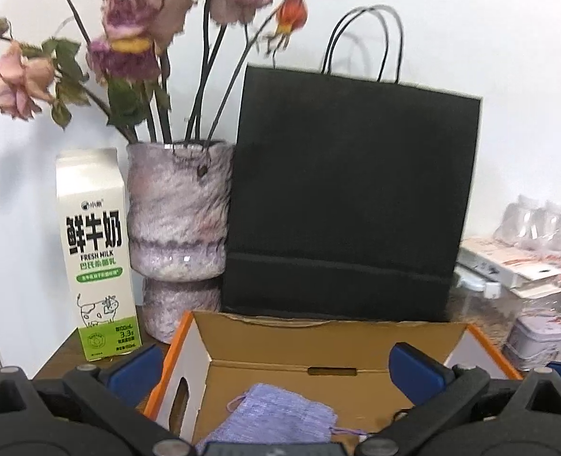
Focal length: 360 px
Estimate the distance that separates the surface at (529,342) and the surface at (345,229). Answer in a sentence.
The estimated distance from the surface at (345,229) to the surface at (529,342) is 30.6 centimeters.
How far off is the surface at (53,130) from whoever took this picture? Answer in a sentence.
In camera coordinates, the surface at (53,130) has a depth of 45.2 centimeters.
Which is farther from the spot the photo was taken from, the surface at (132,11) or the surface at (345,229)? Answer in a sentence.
Between the surface at (132,11) and the surface at (345,229), the more distant from the lens is the surface at (345,229).
